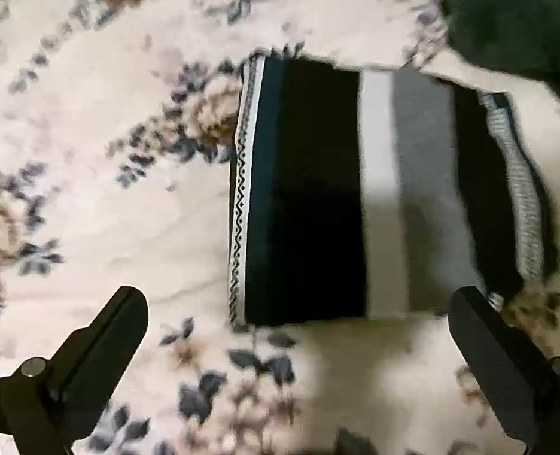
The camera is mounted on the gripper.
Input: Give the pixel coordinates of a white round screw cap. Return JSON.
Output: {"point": null}
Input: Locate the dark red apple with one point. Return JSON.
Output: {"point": null}
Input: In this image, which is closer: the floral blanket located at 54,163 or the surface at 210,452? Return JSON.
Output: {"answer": "surface at 210,452"}
